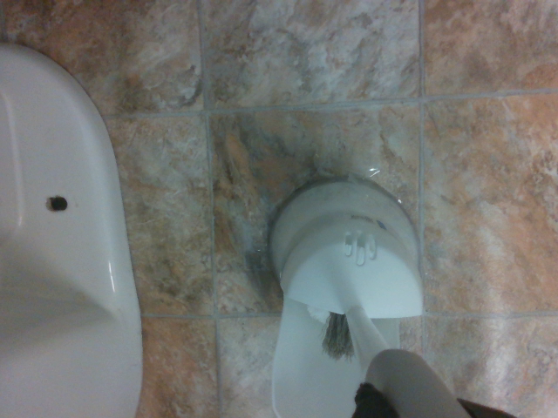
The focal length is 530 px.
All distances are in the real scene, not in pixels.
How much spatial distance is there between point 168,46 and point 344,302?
1.025 ft

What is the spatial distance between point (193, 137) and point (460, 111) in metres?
0.25

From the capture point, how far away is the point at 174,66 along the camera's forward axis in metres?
0.50

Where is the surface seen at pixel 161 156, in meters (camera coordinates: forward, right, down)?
(0.513, -0.115, -0.046)

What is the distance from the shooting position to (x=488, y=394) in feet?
1.65

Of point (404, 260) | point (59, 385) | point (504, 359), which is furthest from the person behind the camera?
point (504, 359)

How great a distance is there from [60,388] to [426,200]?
0.35 metres

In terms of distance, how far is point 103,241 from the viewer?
50.9cm

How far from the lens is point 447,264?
1.624 ft

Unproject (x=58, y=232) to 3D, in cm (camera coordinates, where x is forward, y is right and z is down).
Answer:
(51.2, -21.3, 2.8)

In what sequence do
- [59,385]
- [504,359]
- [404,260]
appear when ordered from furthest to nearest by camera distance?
[504,359] > [59,385] > [404,260]

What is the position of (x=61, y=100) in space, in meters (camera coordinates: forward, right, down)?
(0.496, -0.204, -0.096)

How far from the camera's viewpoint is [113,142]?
0.52 metres

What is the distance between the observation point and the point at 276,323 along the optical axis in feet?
1.71

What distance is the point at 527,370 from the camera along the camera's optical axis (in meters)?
0.50

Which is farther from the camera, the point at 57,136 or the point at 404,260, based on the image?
the point at 57,136

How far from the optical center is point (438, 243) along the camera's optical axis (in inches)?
19.45

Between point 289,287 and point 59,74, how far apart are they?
1.064 feet

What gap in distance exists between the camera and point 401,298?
0.32 metres

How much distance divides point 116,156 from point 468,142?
0.33 metres

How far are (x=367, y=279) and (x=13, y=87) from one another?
0.38 meters
